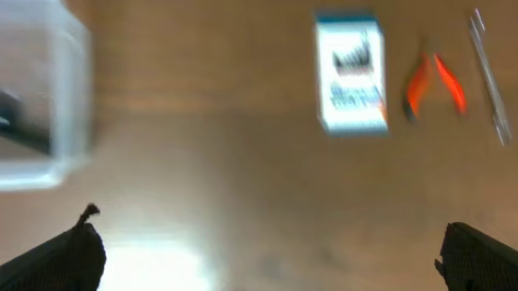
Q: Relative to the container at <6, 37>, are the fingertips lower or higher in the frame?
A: Lower
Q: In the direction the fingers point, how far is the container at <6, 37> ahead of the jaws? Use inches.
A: 13.1 in
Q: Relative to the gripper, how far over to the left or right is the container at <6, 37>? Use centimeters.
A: Left: 30.3 cm
